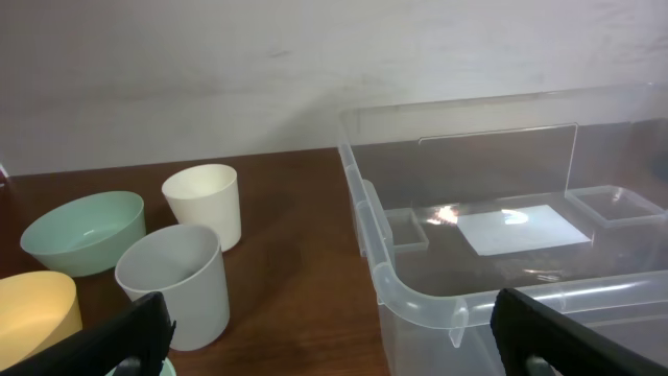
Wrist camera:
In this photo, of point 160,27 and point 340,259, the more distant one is point 160,27.
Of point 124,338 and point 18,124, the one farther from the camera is point 18,124.
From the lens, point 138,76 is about 21.2 inches away.
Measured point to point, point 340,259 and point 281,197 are 6.1 inches apart.
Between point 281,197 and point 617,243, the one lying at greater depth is point 281,197.
